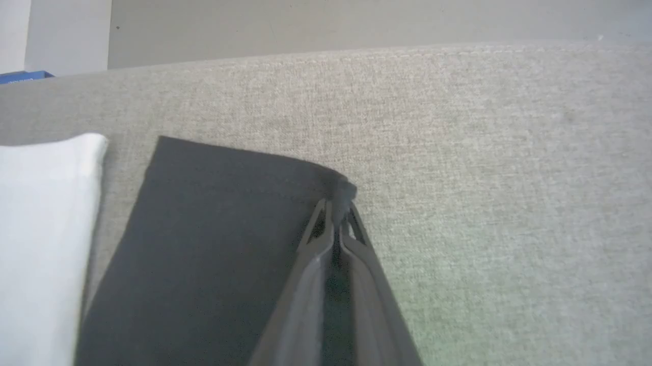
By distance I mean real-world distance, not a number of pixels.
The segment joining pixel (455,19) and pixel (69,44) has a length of 71.1 cm.
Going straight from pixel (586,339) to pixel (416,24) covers 55.3 cm.
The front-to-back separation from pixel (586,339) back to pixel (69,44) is 31.3 cm.
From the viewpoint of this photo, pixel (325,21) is 49.4 cm away.
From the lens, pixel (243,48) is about 48.8 cm away.
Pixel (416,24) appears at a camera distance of 48.8 cm.
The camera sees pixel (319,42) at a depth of 48.5 cm.
